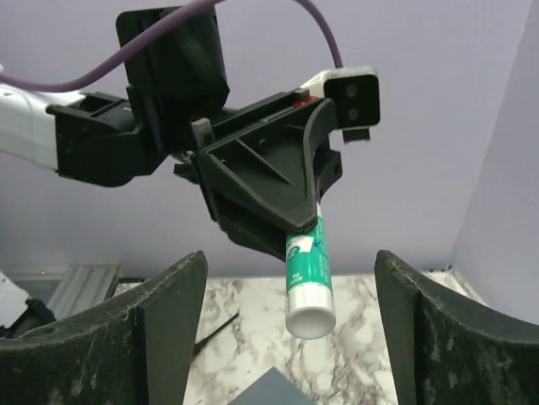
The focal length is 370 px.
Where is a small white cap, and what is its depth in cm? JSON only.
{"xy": [310, 302], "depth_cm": 13.5}
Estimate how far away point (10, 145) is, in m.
0.30
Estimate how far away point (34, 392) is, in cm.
5.4
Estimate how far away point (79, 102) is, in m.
0.30
